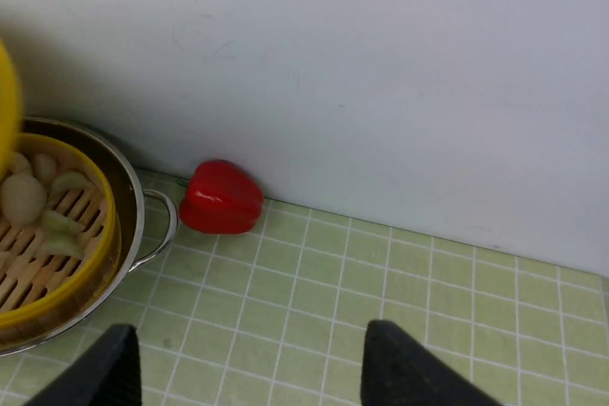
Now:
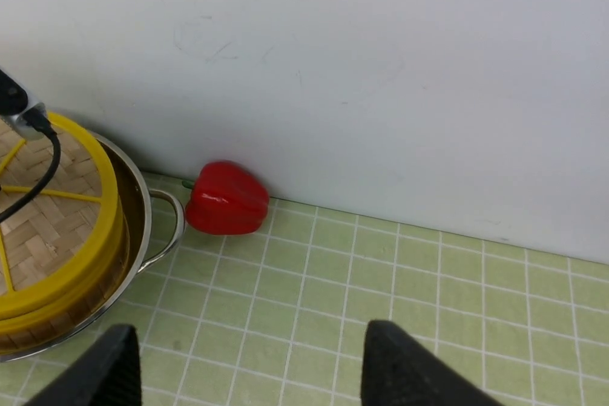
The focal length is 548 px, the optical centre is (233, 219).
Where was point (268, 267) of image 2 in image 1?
[260, 267]
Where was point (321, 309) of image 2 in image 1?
[312, 311]
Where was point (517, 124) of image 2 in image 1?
[512, 132]
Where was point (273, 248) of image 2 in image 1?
[266, 249]
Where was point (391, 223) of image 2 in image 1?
[384, 227]
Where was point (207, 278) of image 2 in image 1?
[199, 277]
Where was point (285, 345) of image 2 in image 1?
[275, 346]
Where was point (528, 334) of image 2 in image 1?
[516, 341]
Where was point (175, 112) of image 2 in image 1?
[172, 110]
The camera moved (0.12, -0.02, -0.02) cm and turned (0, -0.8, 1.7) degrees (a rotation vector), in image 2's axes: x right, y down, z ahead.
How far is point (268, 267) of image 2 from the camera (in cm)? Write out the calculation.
In image 1: (260, 267)
Lens distortion: small
Corrected for the turn = (260, 267) rotated by (0, 0.8, -1.7) degrees = (269, 266)
Parallax in x = 269 − 268 = 1 px, too small to triangulate
Depth ≈ 60.8 cm
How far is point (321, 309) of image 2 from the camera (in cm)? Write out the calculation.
In image 1: (312, 311)
Lens distortion: small
Corrected for the turn = (312, 311) rotated by (0, 0.8, -1.7) degrees = (323, 309)
Parallax in x = 323 − 321 = 2 px, too small to triangulate
Depth ≈ 58.2 cm
